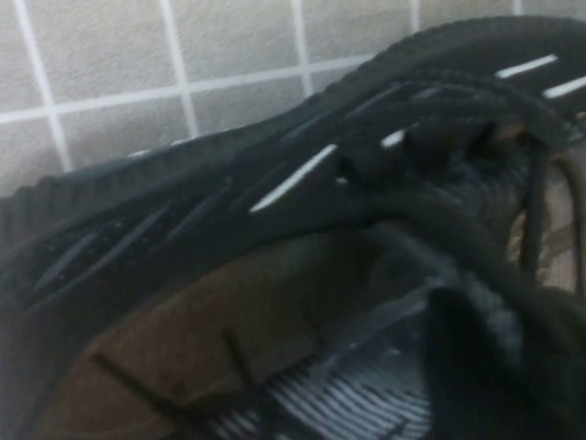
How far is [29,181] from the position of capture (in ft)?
0.547

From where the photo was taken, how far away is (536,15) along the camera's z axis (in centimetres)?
19.6

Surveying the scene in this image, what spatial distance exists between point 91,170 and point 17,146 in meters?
0.022

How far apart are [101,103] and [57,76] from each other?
0.014 metres

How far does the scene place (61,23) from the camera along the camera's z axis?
0.159m

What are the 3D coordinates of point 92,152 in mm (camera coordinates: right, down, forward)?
(-59, -23, 169)

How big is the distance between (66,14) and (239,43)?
50 millimetres

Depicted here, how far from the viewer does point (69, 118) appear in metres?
0.165

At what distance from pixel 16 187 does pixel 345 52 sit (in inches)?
4.37

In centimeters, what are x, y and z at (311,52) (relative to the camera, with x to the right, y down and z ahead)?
(0.9, -5.6, 17.9)

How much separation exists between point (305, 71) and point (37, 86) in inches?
3.20

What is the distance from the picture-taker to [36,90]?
0.529 ft

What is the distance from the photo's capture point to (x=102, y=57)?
16.4 centimetres

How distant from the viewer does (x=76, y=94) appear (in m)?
0.164

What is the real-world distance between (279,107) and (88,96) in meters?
0.059

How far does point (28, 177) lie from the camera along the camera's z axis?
16.6 centimetres

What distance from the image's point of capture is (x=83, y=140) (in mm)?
168

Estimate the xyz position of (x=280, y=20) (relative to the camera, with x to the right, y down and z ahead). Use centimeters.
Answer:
(-0.1, -6.5, 17.5)
